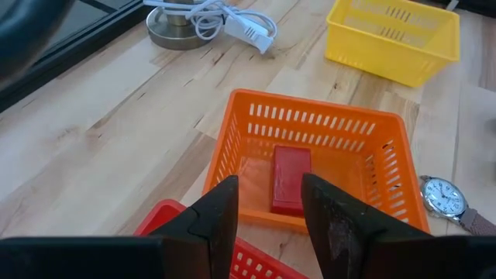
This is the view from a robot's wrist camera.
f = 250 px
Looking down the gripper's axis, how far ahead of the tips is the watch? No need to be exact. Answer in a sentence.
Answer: The watch is 10 cm ahead.
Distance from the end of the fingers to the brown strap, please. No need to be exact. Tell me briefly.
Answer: Estimated at 23 cm.
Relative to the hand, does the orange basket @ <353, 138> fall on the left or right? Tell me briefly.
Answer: Going by the photo, right.
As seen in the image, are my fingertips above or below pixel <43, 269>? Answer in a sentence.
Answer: In the image, the fingertips are above pixel <43, 269>.
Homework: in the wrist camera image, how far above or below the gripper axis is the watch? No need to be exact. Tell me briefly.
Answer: Around 8 cm down, I think.
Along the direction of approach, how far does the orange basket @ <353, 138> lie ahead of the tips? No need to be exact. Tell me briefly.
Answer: Around 14 cm forward.
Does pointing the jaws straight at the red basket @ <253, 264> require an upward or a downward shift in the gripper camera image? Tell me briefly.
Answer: Down, as the camera sees it.
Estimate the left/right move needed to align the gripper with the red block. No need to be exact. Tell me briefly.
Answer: About 3 cm right.
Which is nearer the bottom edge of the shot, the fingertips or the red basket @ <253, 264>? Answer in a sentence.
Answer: The red basket @ <253, 264> is closer to the bottom edge than the fingertips.
